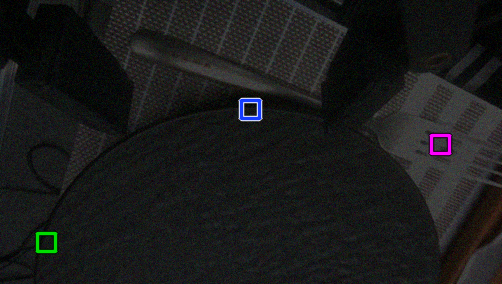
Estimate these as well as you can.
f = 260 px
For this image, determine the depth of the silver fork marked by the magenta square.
14.5cm

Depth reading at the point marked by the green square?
11.7cm

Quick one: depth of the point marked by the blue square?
11.0cm

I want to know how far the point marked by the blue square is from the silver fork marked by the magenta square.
11.5cm

